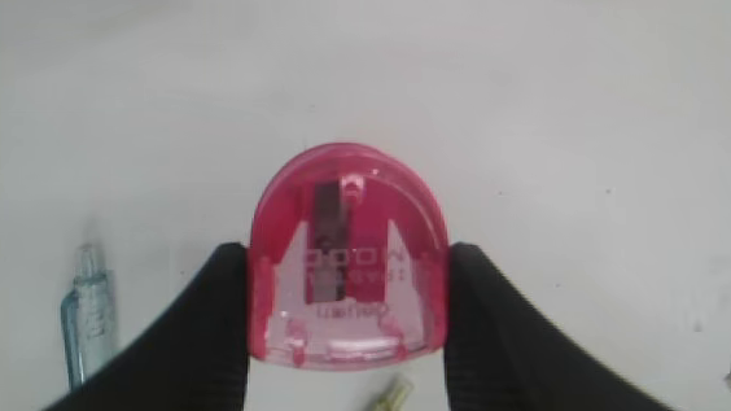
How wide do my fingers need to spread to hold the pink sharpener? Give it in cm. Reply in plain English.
Just about 3.6 centimetres.

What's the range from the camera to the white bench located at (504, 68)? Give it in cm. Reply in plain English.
Approximately 25.0 centimetres.

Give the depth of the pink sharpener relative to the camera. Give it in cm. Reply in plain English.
It's 11.7 centimetres away.

